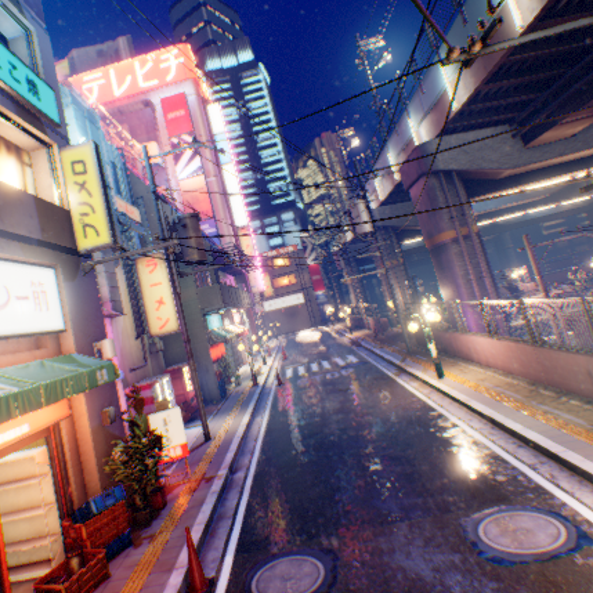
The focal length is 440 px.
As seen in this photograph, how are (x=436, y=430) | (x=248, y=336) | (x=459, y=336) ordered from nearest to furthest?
(x=436, y=430)
(x=459, y=336)
(x=248, y=336)

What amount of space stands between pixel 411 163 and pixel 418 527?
1795cm

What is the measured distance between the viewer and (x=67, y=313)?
8525mm

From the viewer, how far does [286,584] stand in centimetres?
649

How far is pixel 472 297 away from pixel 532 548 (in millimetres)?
15593

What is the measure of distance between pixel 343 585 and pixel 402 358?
1556cm

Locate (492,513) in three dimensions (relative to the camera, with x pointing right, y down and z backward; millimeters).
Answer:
(2834, 3150, -7309)

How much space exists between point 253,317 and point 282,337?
1586 centimetres

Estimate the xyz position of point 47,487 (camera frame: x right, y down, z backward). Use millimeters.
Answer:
(-4593, 3475, -7979)

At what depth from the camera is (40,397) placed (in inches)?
232

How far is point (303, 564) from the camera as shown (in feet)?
22.6

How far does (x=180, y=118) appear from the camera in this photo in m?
42.2

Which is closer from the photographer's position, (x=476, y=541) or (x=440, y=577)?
(x=440, y=577)

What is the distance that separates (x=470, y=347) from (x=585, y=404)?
6.31 m

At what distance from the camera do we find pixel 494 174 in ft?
69.1

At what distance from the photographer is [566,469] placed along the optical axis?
819 centimetres

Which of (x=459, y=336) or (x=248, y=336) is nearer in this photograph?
(x=459, y=336)

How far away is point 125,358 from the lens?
15.3 meters

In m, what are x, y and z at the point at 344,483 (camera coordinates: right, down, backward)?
(0.90, 3.67, -9.44)

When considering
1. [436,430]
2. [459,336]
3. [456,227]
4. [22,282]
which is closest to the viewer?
[22,282]

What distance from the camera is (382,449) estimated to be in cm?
1086

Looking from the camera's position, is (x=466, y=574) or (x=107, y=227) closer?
(x=466, y=574)

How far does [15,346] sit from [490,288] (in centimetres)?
1866
